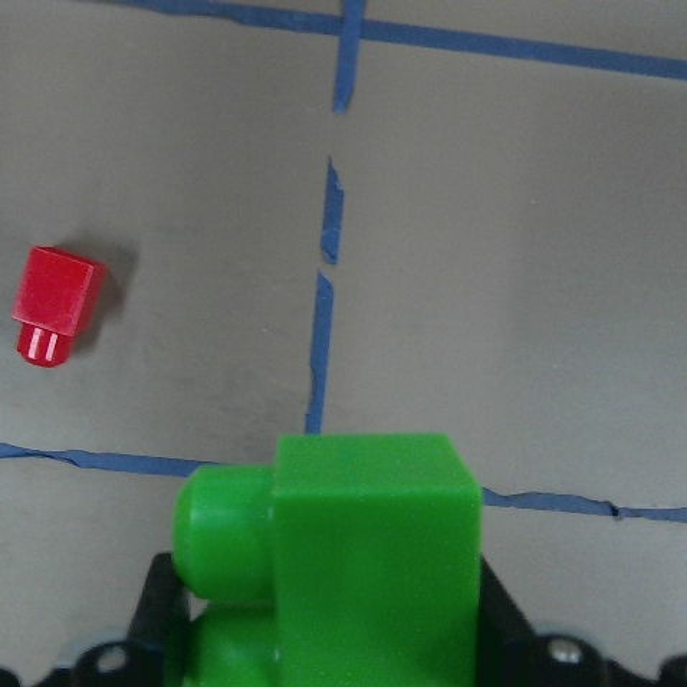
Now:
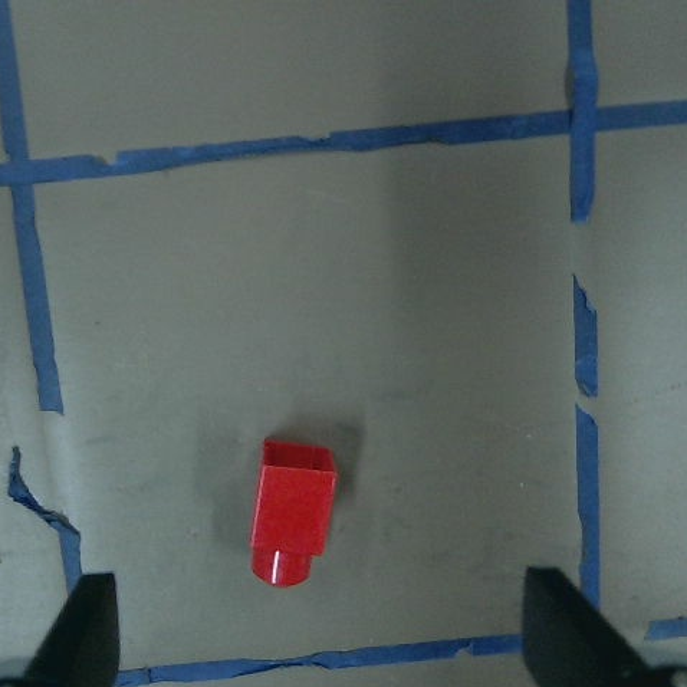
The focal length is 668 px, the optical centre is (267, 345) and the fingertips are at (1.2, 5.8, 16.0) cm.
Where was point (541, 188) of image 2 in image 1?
[310, 77]
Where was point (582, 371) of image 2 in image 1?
[327, 241]
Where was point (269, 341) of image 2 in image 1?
[69, 161]
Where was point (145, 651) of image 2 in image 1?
out of view
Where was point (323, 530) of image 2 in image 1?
[80, 317]
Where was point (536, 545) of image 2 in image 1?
[270, 387]
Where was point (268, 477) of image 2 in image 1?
[36, 256]
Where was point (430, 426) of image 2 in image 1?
[194, 263]
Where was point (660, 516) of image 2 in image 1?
[378, 381]
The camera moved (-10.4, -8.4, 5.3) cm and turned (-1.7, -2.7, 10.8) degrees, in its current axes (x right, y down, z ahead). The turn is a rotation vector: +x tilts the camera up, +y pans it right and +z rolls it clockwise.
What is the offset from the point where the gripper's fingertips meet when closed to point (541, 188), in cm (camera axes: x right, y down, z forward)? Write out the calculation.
Same point in image 1: (310, 77)
Lens distortion: small
Without the rotation = (310, 77) rotated by (1.7, 2.7, -10.8) degrees = (289, 47)
Parallax in x = 289 - 541 = -252 px
Pixels from centre = 289 - 267 = 22 px
Depth = (focal length * move right - pixels from centre * move ahead) / parallax = (668 * (-10.4) - 22 * 5.3) / (-252) = (-6947.2 - 116.6) / (-252) = -7063.8 / (-252) = 28.0 cm
Right of the camera = (x - centre x) * depth / focal length = (541 - 267) * 28.0 / 668 = 11.5 cm
Down from the camera = (y - centre y) * depth / focal length = (188 - 345) * 28.0 / 668 = -6.6 cm
From the fingertips = (right, down, depth) - fingertips = (11.5, -6.6, 28.0) - (1.2, 5.8, 16.0) = (10.3, -12.4, 12.0) cm
Between the fingers? no
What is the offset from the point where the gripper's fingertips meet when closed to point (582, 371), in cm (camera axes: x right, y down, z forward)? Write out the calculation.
Same point in image 1: (327, 241)
Lens distortion: small
Without the rotation = (327, 241) rotated by (1.7, 2.7, -10.8) degrees = (336, 208)
Parallax in x = 336 - 582 = -246 px
Pixels from centre = 336 - 267 = 69 px
Depth = (focal length * move right - pixels from centre * move ahead) / parallax = (668 * (-10.4) - 69 * 5.3) / (-246) = (-6947.2 - 365.7) / (-246) = -7312.9 / (-246) = 29.7 cm
Right of the camera = (x - centre x) * depth / focal length = (582 - 267) * 29.7 / 668 = 14.0 cm
Down from the camera = (y - centre y) * depth / focal length = (371 - 345) * 29.7 / 668 = 1.2 cm
From the fingertips = (right, down, depth) - fingertips = (14.0, 1.2, 29.7) - (1.2, 5.8, 16.0) = (12.8, -4.6, 13.7) cm
Between the fingers? no
